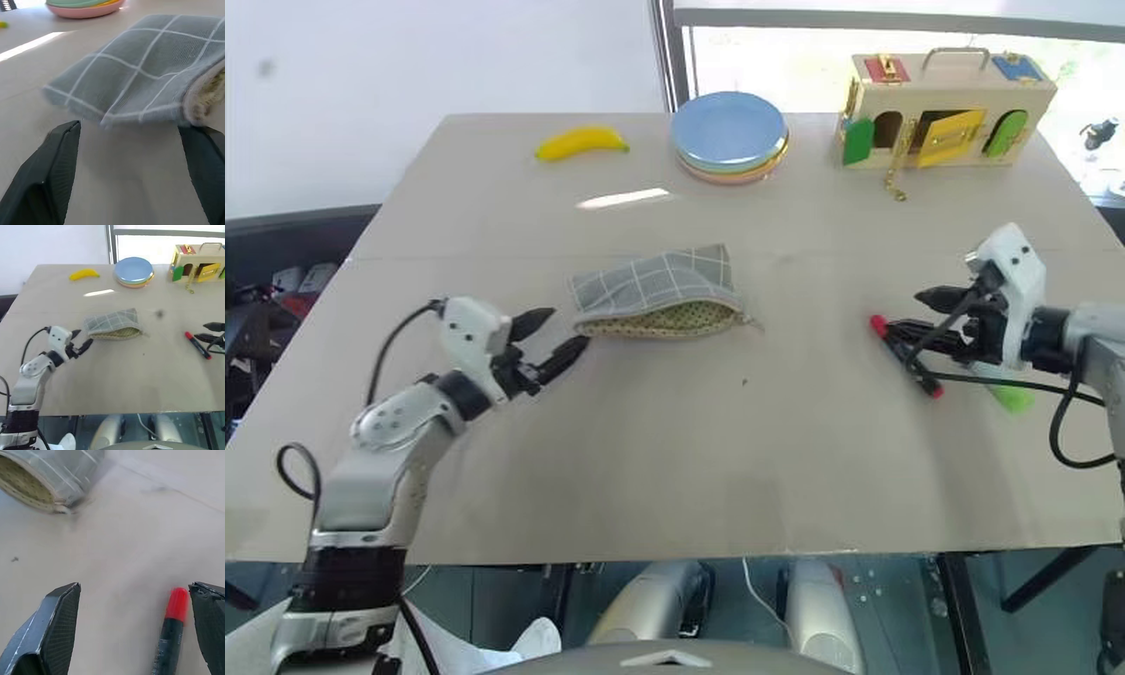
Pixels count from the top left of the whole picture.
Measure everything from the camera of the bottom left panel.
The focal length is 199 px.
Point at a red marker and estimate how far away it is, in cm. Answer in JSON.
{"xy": [172, 621], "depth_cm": 15.8}
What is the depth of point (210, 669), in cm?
7.5
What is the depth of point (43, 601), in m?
0.07
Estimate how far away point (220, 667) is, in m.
0.07
